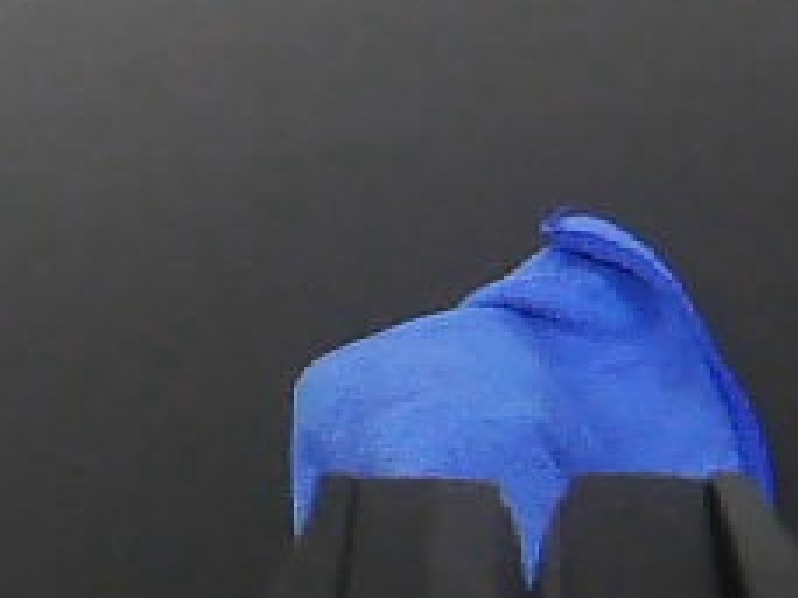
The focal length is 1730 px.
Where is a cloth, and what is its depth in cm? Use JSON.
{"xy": [523, 372], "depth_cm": 36.5}
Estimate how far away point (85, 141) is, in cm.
54.9
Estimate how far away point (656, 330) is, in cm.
38.4
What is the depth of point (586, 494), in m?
0.11
